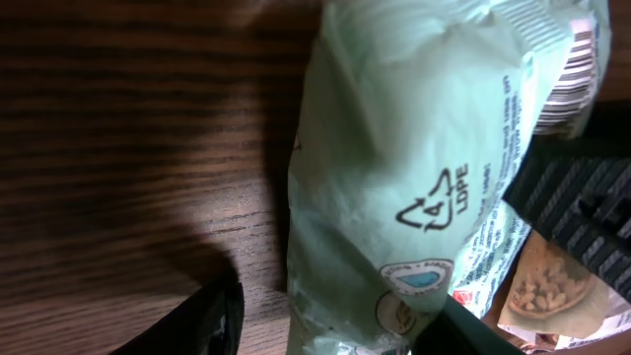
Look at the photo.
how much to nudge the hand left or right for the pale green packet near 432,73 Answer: The left/right displacement of the pale green packet near 432,73 relative to the tool tip is 2.1 cm to the right.
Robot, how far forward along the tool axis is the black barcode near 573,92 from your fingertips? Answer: The black barcode near 573,92 lies ahead of the gripper tips, along the gripper axis, by 0.8 cm.
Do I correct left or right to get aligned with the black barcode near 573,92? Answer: Relative to the end effector, the black barcode near 573,92 falls on the right.
